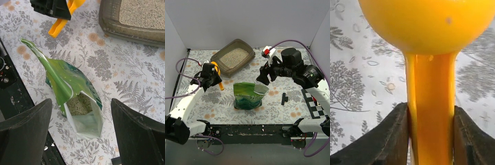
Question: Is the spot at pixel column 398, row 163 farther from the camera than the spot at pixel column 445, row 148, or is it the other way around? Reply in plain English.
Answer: Farther: the spot at pixel column 445, row 148

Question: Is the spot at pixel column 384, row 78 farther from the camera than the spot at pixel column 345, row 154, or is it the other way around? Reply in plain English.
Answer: Farther: the spot at pixel column 384, row 78

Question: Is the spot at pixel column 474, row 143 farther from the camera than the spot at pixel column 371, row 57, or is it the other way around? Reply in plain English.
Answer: Farther: the spot at pixel column 371, row 57

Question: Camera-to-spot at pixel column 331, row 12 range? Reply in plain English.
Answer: Close to 26.7 cm.

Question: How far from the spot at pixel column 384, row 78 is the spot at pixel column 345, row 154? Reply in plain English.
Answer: It comes to 21.4 cm.

